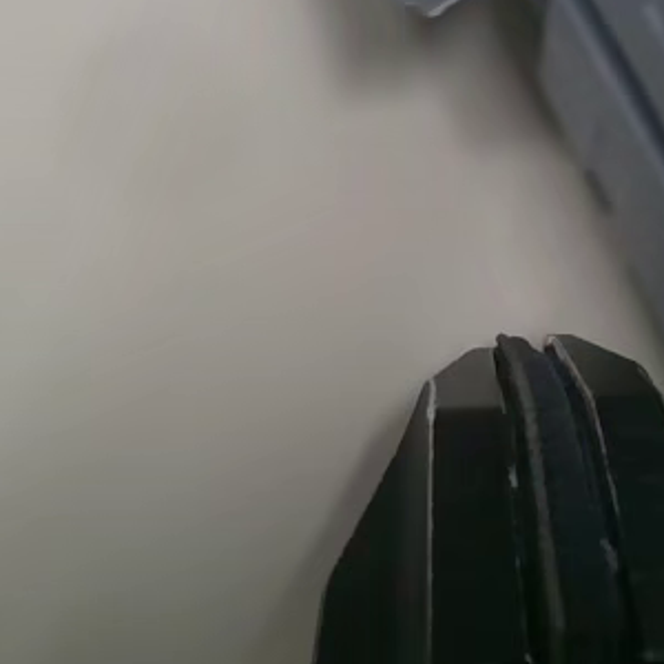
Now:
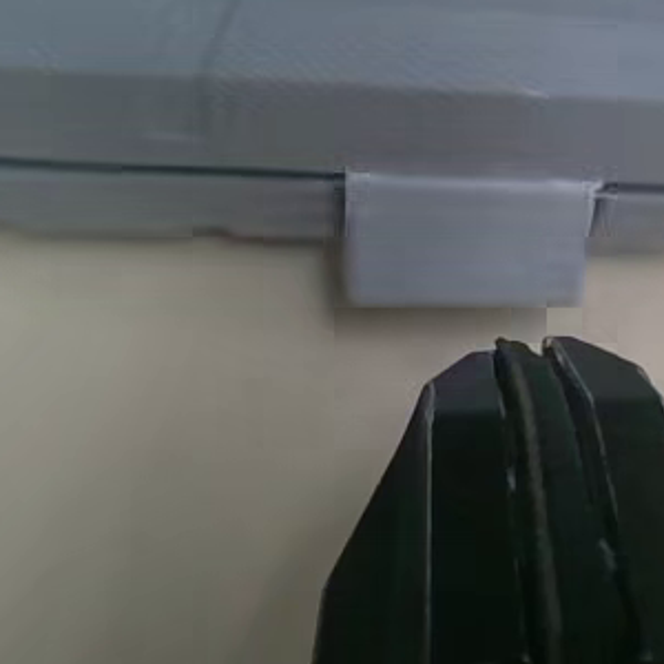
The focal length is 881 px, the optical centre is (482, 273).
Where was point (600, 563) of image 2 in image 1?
on the gripper
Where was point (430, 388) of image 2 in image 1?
on the gripper
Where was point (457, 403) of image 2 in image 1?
on the gripper
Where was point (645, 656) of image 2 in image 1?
on the gripper
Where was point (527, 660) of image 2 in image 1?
on the gripper
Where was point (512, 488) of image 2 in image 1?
on the gripper
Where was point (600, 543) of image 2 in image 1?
on the gripper
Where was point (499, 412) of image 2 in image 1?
on the gripper
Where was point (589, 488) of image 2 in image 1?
on the gripper
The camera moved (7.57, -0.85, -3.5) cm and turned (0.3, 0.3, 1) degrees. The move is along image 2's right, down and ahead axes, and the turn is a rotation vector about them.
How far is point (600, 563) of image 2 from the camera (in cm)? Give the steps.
In image 1: it moves with the camera, so can't triangulate
Depth by eye ≈ 6.1 cm
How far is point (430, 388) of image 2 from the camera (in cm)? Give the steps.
In image 1: it moves with the camera, so can't triangulate
Depth by eye ≈ 7.8 cm
